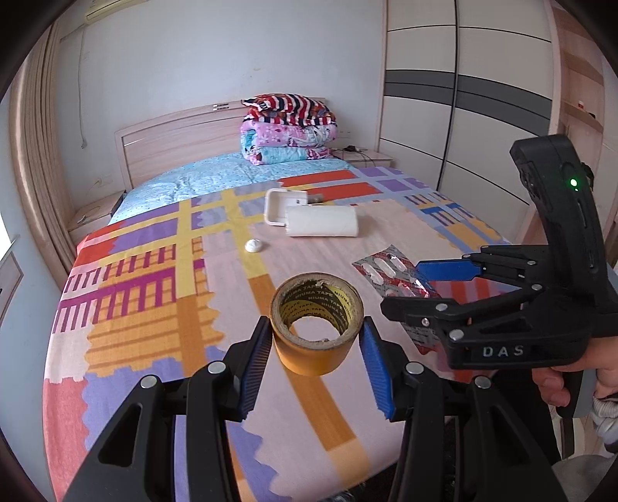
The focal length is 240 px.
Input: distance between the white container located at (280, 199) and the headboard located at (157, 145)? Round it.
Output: Looks like 157 centimeters.
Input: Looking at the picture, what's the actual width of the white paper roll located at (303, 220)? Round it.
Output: Somewhere near 4 centimeters.
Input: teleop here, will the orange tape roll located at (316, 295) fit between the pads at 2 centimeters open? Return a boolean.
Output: False
